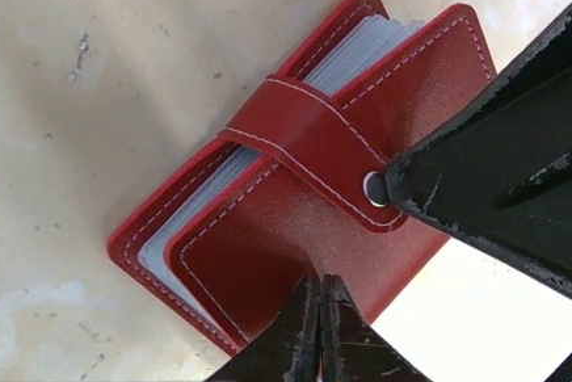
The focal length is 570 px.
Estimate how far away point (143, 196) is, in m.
0.145
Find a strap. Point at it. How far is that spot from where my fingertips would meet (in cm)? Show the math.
Where the fingertips would meet: at (318, 289), depth ≈ 14.9 cm
Strap: at (287, 124), depth ≈ 13.7 cm
Ahead = object depth - fingertip depth = 13.7 - 14.9 = -1.2 cm
Right of the fingertips ≈ -0.7 cm
Down from the fingertips ≈ -4.1 cm
Distance = √(ahead² + right² + down²) = √((-1.2)² + (-0.7)² + (-4.1)²) = 4.3 cm
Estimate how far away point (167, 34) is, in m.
0.138
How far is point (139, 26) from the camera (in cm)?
13.4
